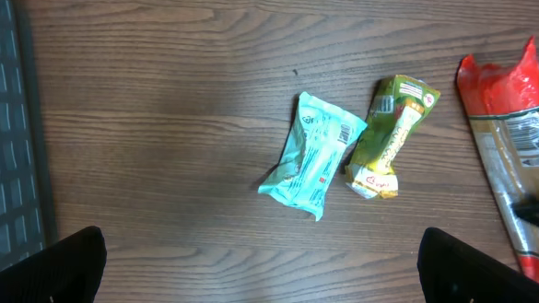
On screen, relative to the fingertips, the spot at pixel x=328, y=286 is lower.
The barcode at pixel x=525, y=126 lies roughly 0.360 m from the fingertips.
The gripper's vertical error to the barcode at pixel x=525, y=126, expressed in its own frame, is 0.054 m down.
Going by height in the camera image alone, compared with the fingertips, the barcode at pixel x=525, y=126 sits higher.
